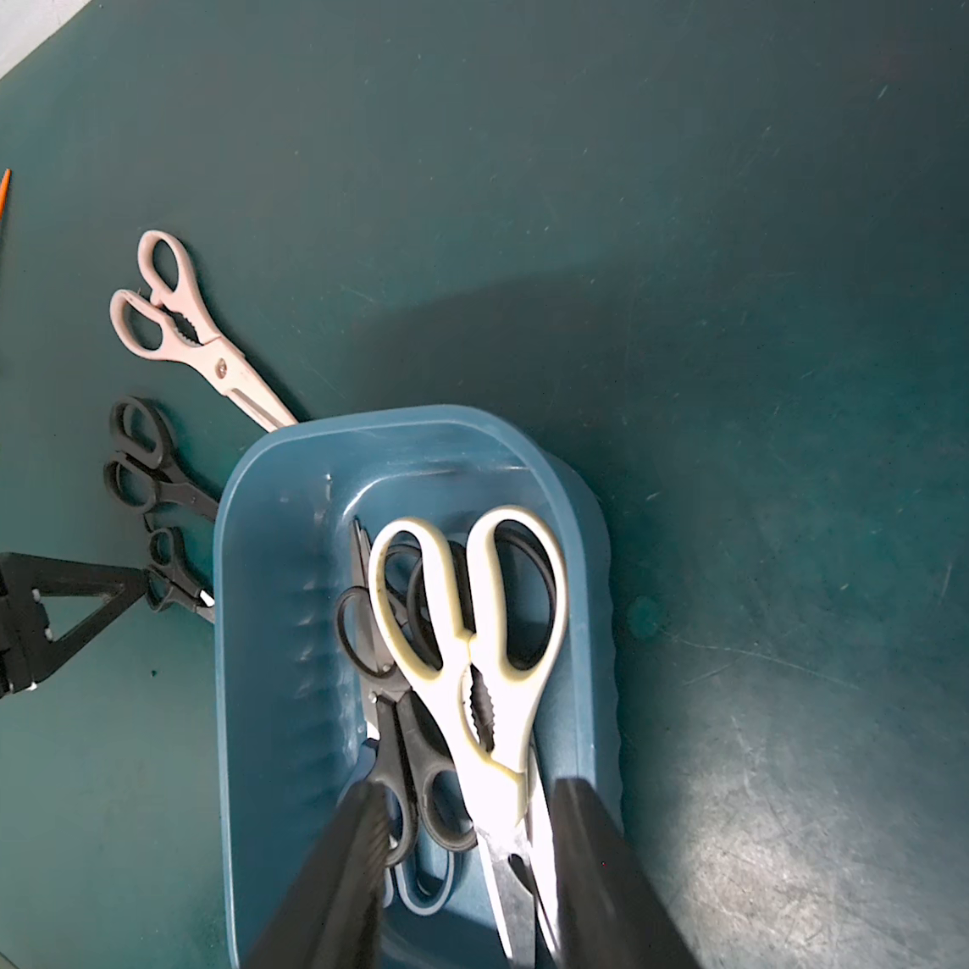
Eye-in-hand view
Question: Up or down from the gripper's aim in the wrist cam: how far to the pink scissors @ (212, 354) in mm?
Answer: Target offset 9 millimetres up.

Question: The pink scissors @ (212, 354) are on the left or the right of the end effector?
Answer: Left.

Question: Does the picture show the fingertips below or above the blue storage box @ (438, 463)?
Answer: The fingertips appear below the blue storage box @ (438, 463) in the picture.

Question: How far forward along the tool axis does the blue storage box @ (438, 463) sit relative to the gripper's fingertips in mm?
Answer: The blue storage box @ (438, 463) is 182 millimetres ahead.

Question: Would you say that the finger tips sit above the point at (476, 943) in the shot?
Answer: Yes.

